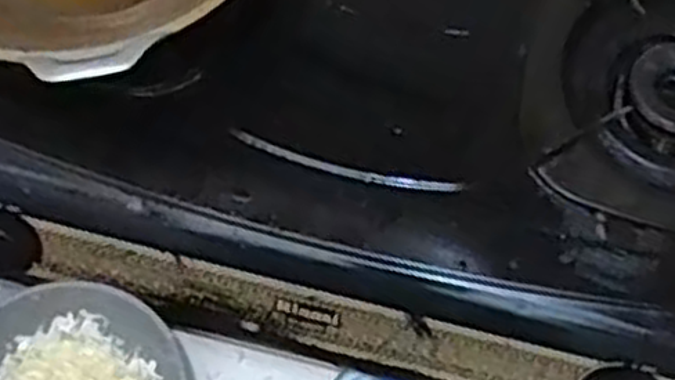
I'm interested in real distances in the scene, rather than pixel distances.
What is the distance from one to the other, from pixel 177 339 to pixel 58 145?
162 mm

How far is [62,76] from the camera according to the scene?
53.5 centimetres

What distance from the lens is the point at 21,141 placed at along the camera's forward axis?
2.171 feet

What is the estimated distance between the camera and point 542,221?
634 mm

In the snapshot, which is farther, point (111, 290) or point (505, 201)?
point (111, 290)

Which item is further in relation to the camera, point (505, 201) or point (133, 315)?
point (133, 315)

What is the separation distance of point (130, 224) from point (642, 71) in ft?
1.22

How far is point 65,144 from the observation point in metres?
0.66

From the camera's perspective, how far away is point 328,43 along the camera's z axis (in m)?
0.70

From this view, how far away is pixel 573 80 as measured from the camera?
69.6cm

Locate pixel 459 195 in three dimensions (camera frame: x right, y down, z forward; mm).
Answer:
(81, 4, 642)

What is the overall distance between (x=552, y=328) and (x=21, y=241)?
1.166 feet

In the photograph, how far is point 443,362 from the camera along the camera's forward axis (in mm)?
654

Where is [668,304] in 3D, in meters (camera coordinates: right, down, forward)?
(0.212, 0.074, 0.617)

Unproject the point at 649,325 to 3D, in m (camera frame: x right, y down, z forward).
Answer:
(0.200, 0.087, 0.618)

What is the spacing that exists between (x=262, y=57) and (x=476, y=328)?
0.781 feet

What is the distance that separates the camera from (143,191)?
0.66 m

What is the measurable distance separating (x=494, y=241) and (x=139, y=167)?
240 mm

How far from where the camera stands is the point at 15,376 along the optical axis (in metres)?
0.69

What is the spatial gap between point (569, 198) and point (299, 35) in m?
0.22
